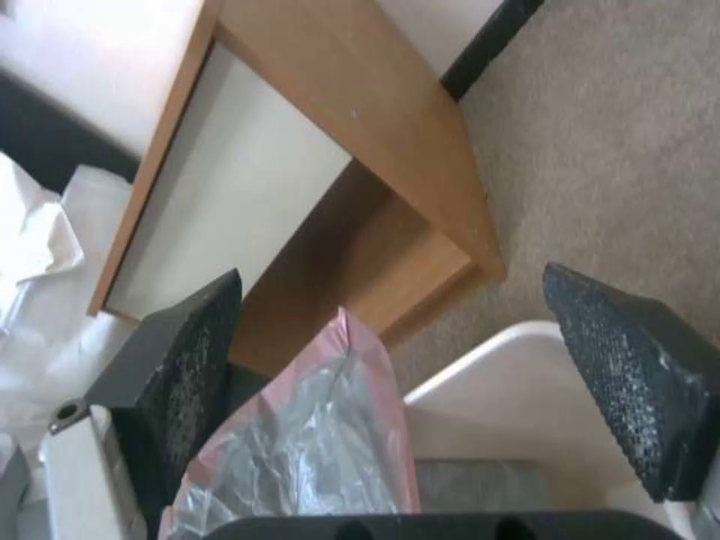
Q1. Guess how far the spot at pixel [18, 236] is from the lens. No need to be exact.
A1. Approximately 0.58 m.

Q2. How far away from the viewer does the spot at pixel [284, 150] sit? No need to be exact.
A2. Approximately 0.37 m.

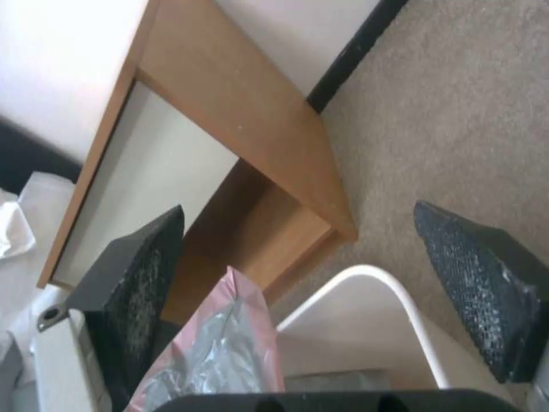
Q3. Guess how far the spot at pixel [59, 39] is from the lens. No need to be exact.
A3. Approximately 0.58 m.

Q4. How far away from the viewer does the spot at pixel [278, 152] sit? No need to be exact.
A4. Approximately 0.47 m.

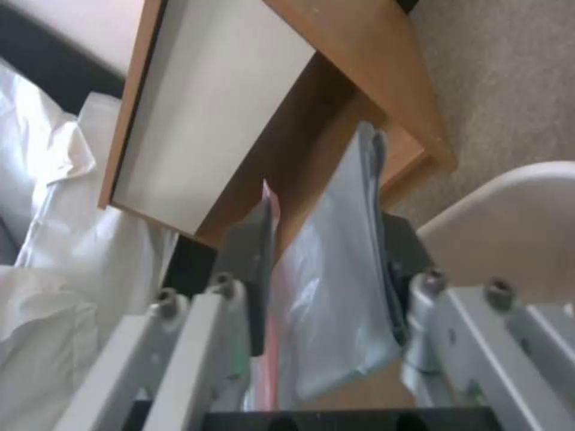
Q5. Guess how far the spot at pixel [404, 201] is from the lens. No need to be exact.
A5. Approximately 0.53 m.

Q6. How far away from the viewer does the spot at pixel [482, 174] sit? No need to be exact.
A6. Approximately 0.43 m.

